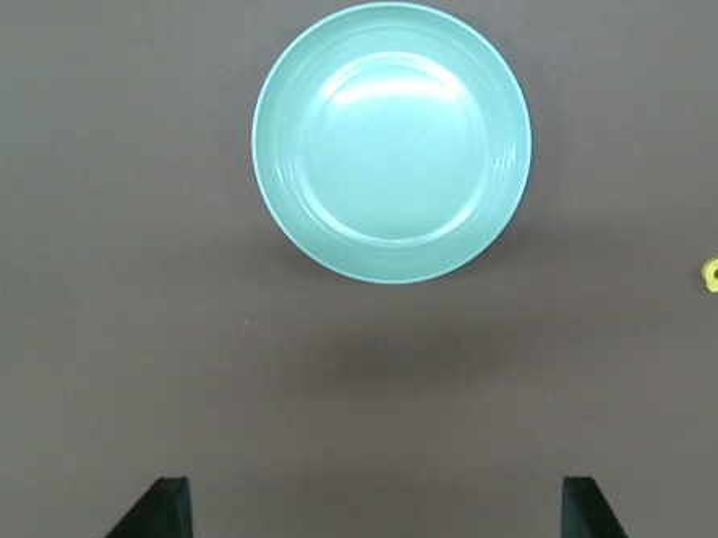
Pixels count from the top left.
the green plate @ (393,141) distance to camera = 462 millimetres
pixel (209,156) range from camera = 483 millimetres
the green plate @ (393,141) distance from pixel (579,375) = 237 millimetres
